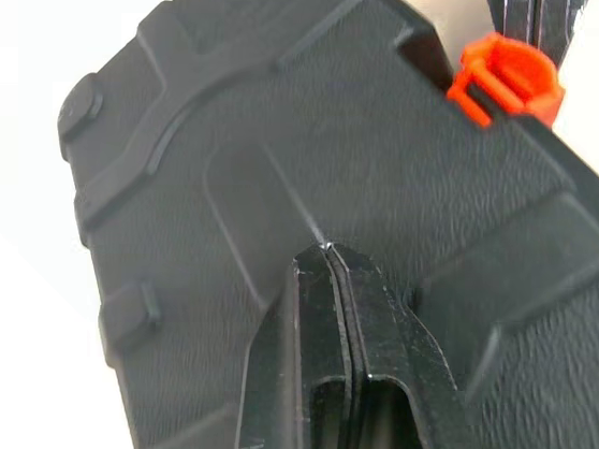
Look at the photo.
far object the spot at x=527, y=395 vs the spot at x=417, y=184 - the spot at x=417, y=184
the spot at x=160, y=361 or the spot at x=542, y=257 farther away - the spot at x=160, y=361
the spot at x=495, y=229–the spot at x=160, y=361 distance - 9.1 cm
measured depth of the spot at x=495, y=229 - 8.6 cm
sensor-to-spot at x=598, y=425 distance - 7.1 cm
